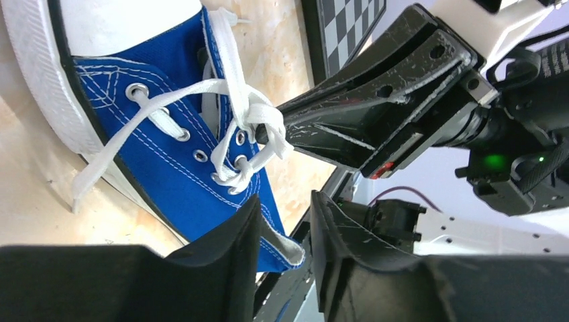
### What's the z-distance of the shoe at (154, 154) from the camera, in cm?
15.3 cm

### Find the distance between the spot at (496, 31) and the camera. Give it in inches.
6.0 in

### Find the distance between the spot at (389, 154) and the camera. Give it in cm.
19.4 cm

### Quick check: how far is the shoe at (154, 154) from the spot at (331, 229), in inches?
4.2 in

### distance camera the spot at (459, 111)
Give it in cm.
16.9 cm

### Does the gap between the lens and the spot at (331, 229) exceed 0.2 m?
No

